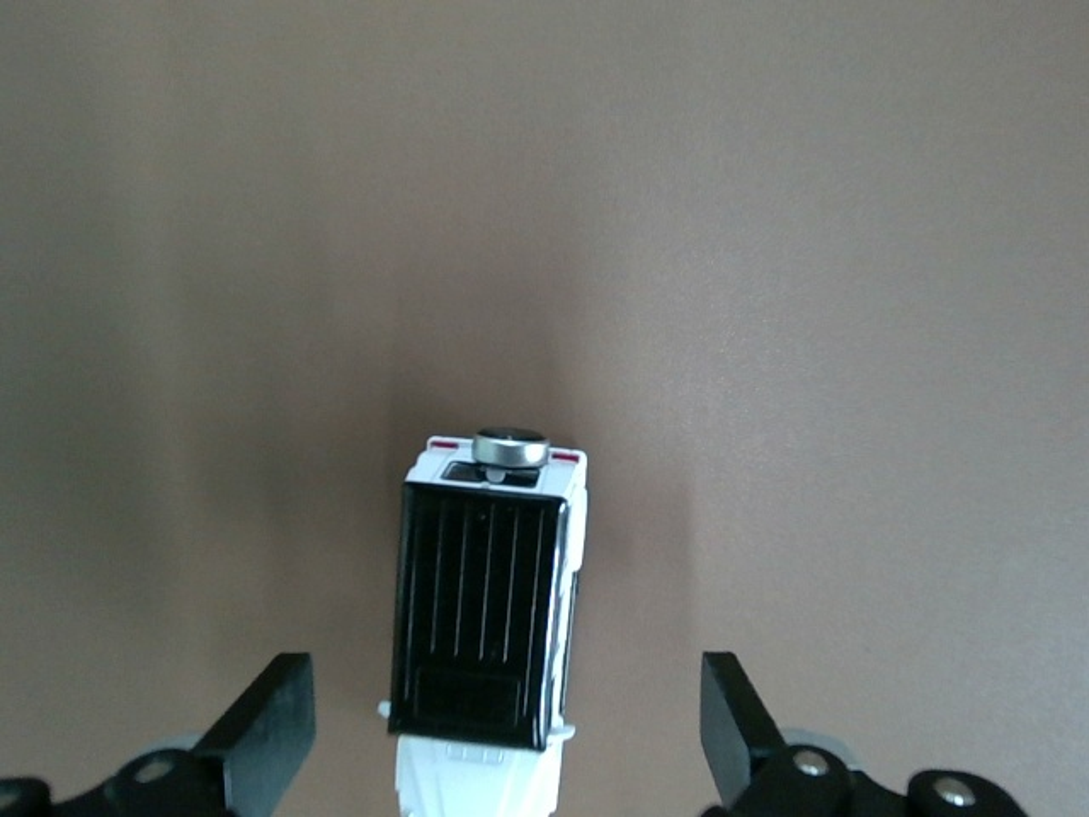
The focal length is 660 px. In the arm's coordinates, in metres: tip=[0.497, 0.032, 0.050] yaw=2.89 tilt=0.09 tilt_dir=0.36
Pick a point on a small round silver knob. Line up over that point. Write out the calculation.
Small round silver knob: pixel (497, 446)
Going straight down, the gripper lands at: (510, 656)
Error right in the image ~ -0.003 m
Error up in the image ~ 0.052 m
Image right, in the arm's axes = (cos(yaw), sin(yaw)) = (cos(2.89), sin(2.89)) = (-0.969, 0.249)
Image up, in the arm's axes = (-sin(yaw), cos(yaw)) = (-0.249, -0.969)
Move = error right * image right + error up * image up = -0.003 * (-0.969, 0.249) + 0.052 * (-0.249, -0.969) = (-0.010, -0.051) m
New position = tip + move = (0.497, 0.032) + (-0.010, -0.051) = (0.487, -0.019) m
Distance to move = sqrt((-0.010)**2 + (-0.051)**2) = 0.052 m
Lined up already (within 0.02 m)? 0.052 >= 0.02, so no
